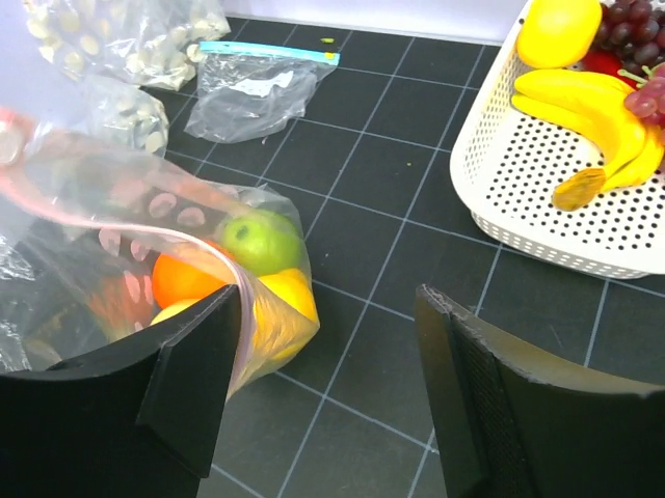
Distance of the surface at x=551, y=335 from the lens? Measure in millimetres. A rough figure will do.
approximately 387 mm
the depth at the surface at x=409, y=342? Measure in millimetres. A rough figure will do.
approximately 414 mm
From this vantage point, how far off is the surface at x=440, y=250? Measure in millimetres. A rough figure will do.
approximately 450 mm
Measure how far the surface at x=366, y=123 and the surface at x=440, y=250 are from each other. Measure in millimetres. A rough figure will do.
approximately 213 mm
